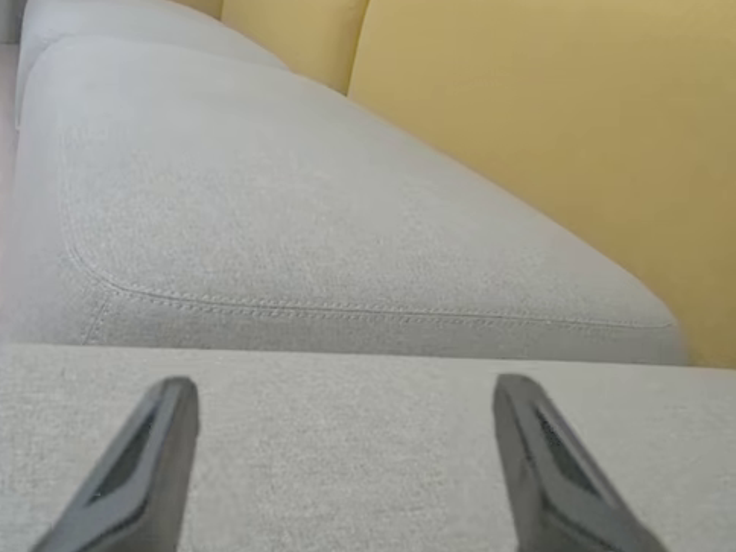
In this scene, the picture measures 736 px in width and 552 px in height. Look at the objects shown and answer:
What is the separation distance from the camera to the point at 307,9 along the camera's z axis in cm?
179.2

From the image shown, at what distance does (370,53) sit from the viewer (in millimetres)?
1502

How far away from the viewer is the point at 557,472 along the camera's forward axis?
0.084 meters

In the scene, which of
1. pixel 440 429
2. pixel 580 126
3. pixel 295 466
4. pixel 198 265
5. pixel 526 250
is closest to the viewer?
pixel 295 466

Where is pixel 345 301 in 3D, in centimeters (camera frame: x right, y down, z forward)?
(-1.6, 1.8, 51.8)

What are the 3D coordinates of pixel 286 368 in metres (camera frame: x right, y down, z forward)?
(-0.037, 0.042, 0.334)

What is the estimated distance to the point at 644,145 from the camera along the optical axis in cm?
81.9

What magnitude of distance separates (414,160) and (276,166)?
25.6cm

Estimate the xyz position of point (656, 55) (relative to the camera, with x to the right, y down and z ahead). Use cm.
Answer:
(30.7, -23.5, 82.6)

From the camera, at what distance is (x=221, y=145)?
2.356 feet

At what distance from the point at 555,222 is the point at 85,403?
666 mm

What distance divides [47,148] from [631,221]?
0.614 metres

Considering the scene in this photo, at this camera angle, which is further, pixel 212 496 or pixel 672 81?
pixel 672 81

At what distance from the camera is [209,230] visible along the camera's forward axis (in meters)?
0.531

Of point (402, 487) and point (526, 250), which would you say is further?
point (526, 250)

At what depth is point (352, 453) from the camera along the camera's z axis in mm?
262

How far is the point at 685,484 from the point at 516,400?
0.755 ft

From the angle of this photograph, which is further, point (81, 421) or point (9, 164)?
point (9, 164)

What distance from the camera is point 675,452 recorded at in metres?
0.319

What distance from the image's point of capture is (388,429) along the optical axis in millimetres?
287

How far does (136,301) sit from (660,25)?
0.651 metres

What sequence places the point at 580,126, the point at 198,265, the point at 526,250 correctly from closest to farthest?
the point at 198,265 → the point at 526,250 → the point at 580,126

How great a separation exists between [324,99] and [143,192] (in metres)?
0.656
